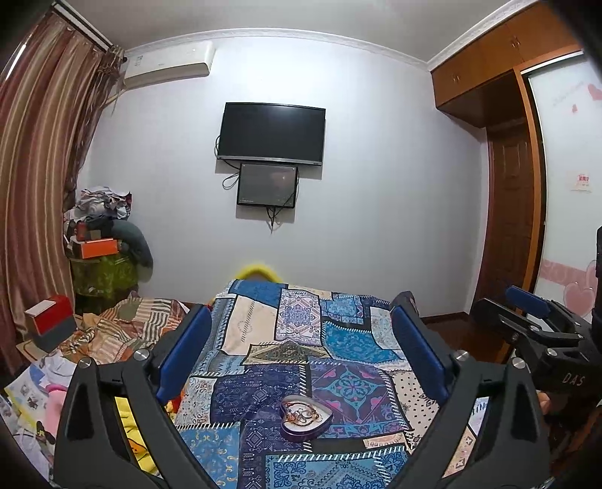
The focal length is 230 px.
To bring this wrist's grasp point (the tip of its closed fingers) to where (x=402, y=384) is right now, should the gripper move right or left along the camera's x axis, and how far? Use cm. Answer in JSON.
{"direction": "right", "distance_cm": 24.4}

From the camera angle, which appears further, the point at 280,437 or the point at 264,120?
the point at 264,120

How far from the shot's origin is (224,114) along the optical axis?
4.607 ft

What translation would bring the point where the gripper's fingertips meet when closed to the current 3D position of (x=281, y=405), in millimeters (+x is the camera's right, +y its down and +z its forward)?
(-38, 270, 221)

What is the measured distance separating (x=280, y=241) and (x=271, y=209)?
0.790 feet

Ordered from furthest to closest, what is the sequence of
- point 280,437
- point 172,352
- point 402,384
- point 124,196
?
point 124,196
point 402,384
point 280,437
point 172,352

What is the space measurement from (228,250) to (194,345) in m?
1.61

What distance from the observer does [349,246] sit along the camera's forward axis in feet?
5.63

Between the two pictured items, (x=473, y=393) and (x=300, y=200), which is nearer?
(x=473, y=393)

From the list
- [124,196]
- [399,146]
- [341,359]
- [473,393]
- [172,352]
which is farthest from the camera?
[399,146]

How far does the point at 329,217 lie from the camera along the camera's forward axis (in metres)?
1.67

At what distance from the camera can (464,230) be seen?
1.82 m

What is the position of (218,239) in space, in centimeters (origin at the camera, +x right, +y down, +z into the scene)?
(-61.2, -1.9, 160.8)

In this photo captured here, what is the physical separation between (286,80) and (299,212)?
1061 millimetres

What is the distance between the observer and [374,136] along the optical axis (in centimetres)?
161.2

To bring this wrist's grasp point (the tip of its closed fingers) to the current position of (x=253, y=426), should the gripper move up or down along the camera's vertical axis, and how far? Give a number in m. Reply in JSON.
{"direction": "down", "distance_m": 0.303}

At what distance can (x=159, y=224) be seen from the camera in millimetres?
1534

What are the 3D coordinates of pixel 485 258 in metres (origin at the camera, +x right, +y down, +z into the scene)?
(1.811, 0.165, 1.755)

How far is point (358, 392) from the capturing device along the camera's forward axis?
41.8 centimetres

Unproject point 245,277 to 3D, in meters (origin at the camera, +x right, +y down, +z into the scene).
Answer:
(-0.417, 0.263, 1.669)

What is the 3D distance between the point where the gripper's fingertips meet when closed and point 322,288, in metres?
1.65

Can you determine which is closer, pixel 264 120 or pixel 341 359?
pixel 341 359

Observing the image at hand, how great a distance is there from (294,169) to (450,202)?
1.42 meters

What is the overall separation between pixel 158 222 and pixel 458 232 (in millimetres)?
2602

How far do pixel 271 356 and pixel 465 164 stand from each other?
2287 mm

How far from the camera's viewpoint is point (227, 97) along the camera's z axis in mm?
1453

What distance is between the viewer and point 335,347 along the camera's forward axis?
2.391ft
